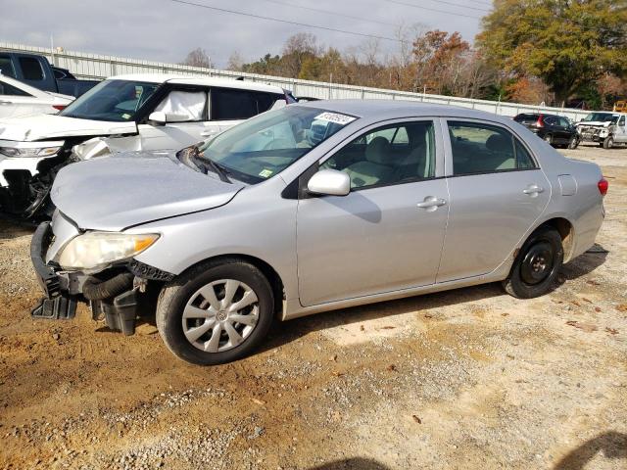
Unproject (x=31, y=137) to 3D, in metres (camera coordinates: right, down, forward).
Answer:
(-3.05, -1.06, 5.48)

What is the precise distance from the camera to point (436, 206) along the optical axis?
3.80 m

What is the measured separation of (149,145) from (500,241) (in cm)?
414

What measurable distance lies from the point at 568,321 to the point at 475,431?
2046 mm

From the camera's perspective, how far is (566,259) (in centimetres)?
488

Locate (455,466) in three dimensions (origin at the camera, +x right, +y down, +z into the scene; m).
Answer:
(0.74, 1.21, 2.64)

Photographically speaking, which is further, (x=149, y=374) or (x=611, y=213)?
(x=611, y=213)

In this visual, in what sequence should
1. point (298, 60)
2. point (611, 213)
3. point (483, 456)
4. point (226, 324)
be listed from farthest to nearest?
point (298, 60), point (611, 213), point (226, 324), point (483, 456)

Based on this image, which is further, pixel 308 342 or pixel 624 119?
pixel 624 119

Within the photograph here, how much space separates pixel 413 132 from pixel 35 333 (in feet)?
10.3

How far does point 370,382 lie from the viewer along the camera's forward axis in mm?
3326

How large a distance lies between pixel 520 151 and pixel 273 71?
201ft

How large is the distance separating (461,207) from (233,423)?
2320 mm

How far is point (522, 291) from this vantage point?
4770 mm

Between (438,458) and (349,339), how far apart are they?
1.29 m

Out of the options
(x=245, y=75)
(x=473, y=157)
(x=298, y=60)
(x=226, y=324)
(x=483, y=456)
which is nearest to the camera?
(x=483, y=456)

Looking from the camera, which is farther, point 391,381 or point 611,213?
point 611,213

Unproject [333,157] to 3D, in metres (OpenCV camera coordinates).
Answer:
(0.14, -0.54, 3.50)

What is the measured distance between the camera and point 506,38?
153 feet

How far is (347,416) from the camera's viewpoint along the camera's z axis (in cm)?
296

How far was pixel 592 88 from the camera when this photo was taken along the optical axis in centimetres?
5322

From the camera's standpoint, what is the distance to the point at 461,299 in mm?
4777

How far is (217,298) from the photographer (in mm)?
3170
